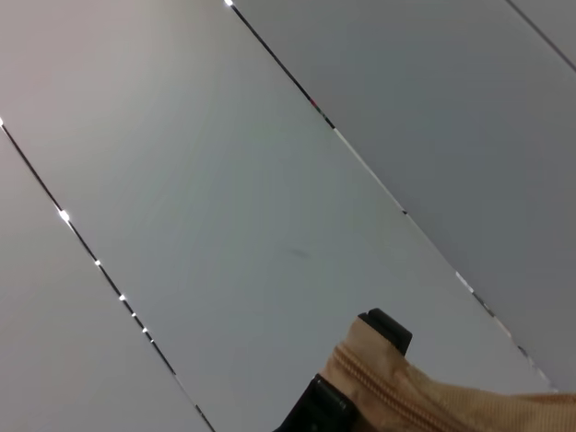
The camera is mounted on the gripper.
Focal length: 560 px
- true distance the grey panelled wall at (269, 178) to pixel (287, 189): 3.1 cm.
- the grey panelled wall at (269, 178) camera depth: 82.7 cm.
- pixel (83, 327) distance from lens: 75.0 cm.
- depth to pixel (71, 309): 75.6 cm.
